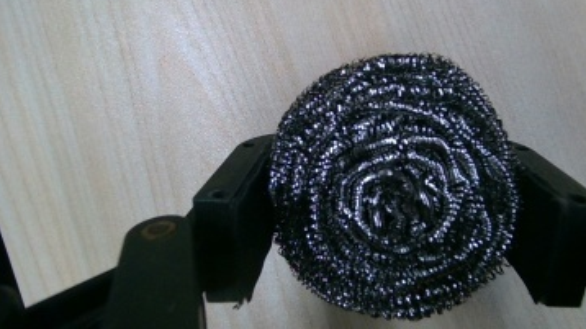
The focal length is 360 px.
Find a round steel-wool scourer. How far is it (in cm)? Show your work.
Location: (395, 193)
Edge pixels: (274, 197), (512, 177)
Size in the image = √((512 - 274)² + (197 - 177)²) = 239 px
Actual size ≈ 4.8 cm
Distance from the camera = focal length × actual size / size in the image = 360 × 4.8 / 239 = 7.2 cm
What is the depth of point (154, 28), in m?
0.12
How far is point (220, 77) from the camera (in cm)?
11.4
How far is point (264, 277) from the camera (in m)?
0.11
